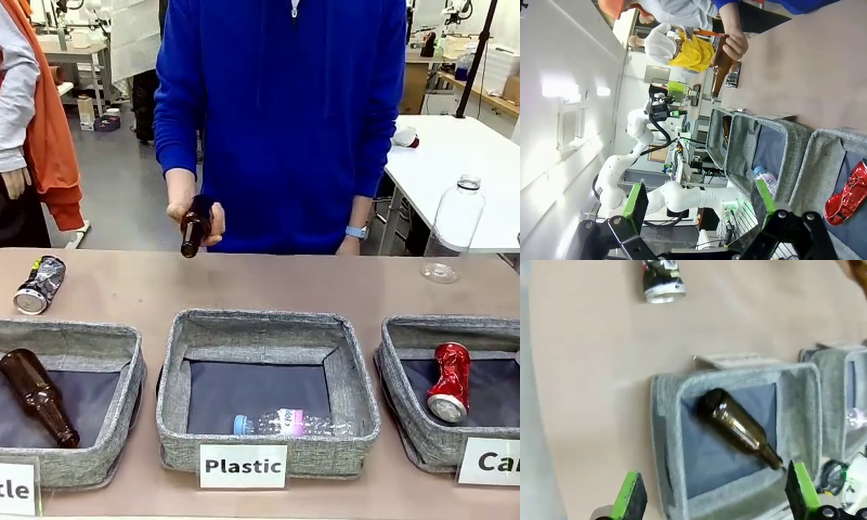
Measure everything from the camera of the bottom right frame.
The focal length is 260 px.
Quick check: width of the brown bottle at [738, 429] (mm)?
49

Determine whether the dark crushed can at [658, 263] or the brown bottle at [738, 429] is closer to the camera.
dark crushed can

